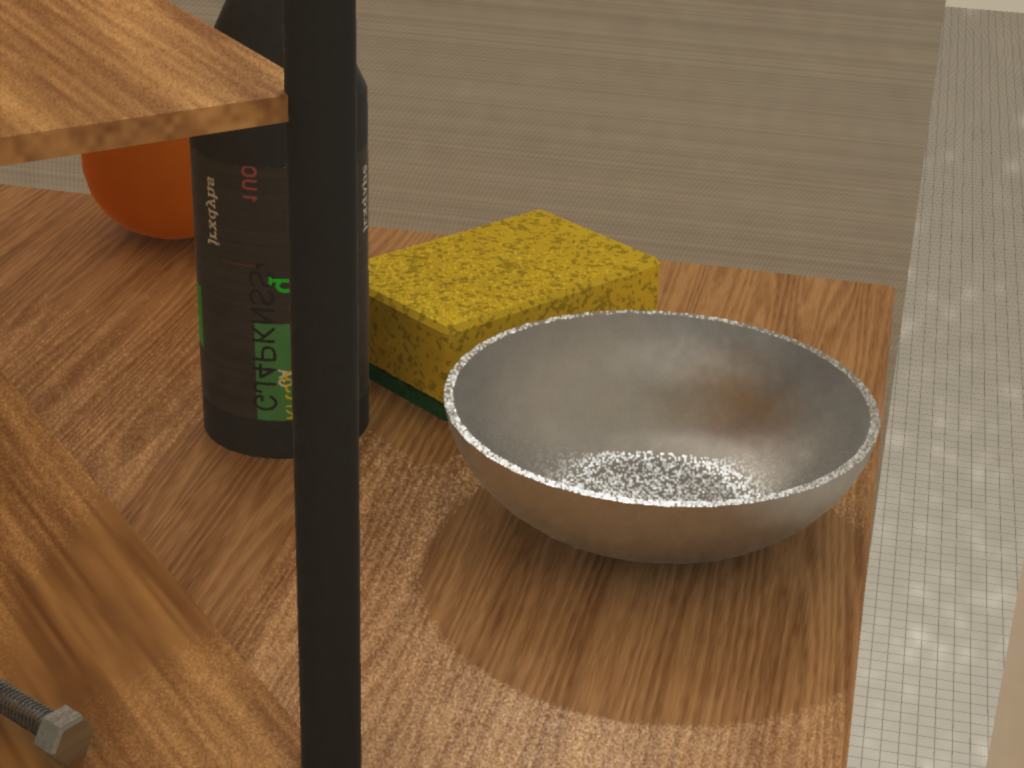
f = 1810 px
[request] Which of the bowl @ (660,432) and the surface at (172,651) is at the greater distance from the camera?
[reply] bowl @ (660,432)
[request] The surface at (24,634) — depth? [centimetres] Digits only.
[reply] 51.9
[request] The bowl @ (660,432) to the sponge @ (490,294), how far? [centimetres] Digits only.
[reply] 8.4
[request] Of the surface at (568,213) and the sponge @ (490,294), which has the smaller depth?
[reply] sponge @ (490,294)
